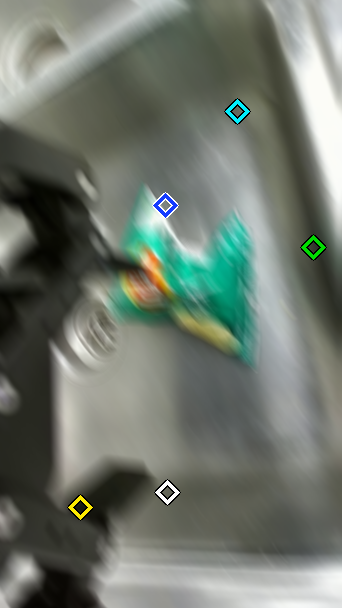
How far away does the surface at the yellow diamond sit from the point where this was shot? 12.7 cm
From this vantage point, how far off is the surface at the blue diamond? 37.7 cm
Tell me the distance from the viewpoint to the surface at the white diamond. 32.9 cm
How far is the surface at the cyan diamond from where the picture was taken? 33.4 cm
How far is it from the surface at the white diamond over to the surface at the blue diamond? 29.0 cm
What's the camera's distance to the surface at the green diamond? 30.4 cm
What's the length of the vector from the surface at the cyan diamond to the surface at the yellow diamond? 34.7 cm
